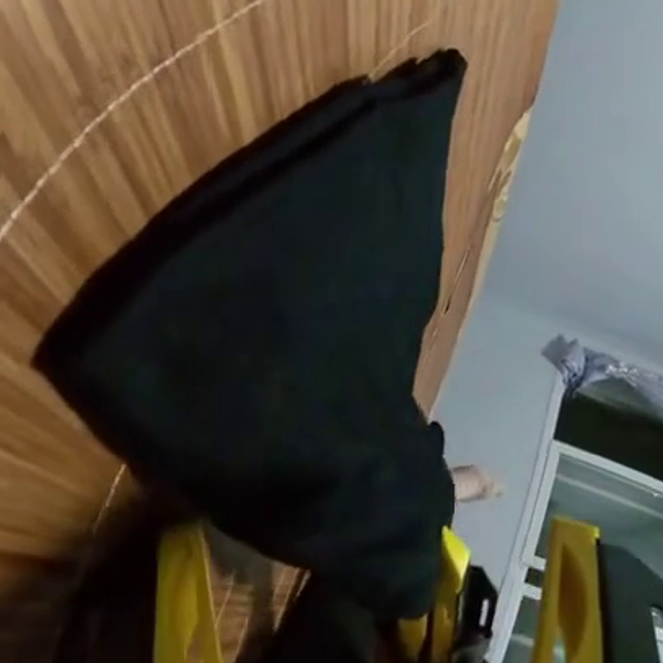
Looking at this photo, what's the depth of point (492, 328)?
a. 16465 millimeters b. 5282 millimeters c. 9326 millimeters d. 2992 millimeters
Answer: d. 2992 millimeters
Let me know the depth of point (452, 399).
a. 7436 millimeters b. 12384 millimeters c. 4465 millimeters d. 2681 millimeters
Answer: d. 2681 millimeters
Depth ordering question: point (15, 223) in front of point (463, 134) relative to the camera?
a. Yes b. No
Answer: a. Yes
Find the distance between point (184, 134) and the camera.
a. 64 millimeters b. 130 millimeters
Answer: b. 130 millimeters
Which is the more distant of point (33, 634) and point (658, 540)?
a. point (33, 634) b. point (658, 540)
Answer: b. point (658, 540)
